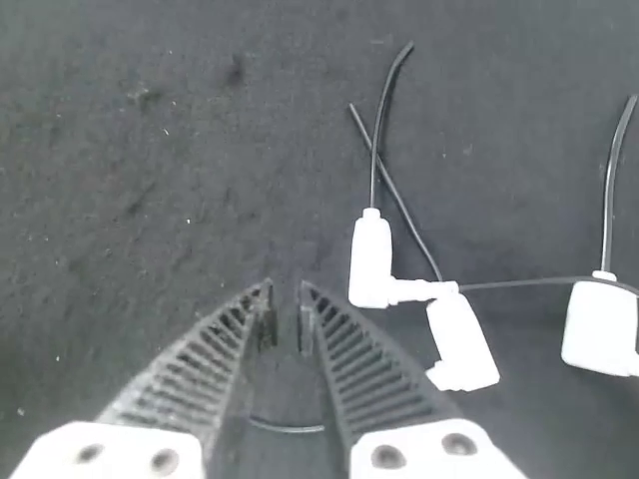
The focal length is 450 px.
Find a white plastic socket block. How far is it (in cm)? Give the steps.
Pixel: (600, 333)
Edge pixels: (598, 372), (611, 286)
Span in the image = √((611 − 598)² + (372 − 286)²) = 87 px
True span ≈ 4.9 cm
Distance = focal length × true span ÷ span in the image = 450 × 4.9 ÷ 87 = 25.3 cm
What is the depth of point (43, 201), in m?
0.283
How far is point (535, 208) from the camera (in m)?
0.283
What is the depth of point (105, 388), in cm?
26.1
